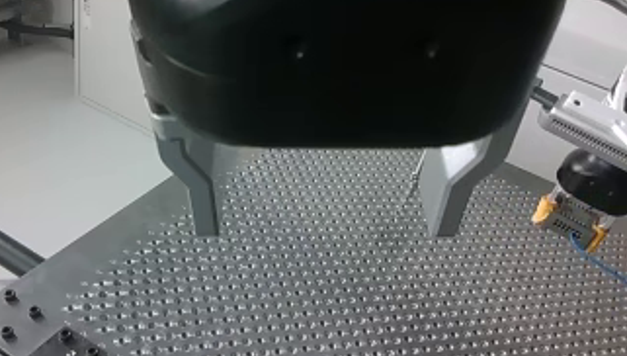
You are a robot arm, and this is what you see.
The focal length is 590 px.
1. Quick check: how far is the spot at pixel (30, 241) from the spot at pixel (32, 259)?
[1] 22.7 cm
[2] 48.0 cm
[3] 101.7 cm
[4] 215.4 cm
[3]
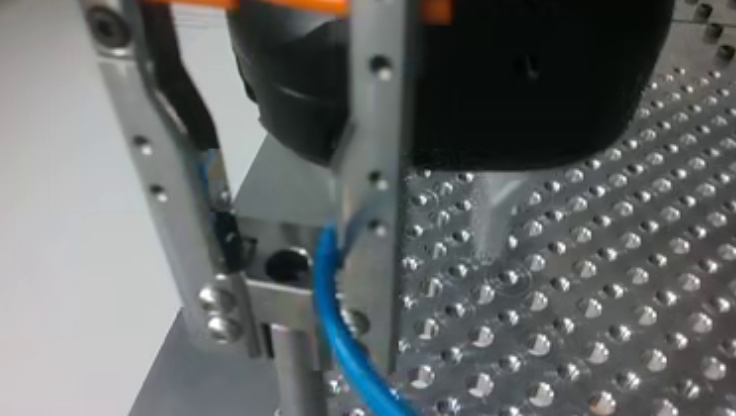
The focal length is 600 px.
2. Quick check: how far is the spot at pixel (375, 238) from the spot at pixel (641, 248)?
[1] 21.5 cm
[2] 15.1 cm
[1]
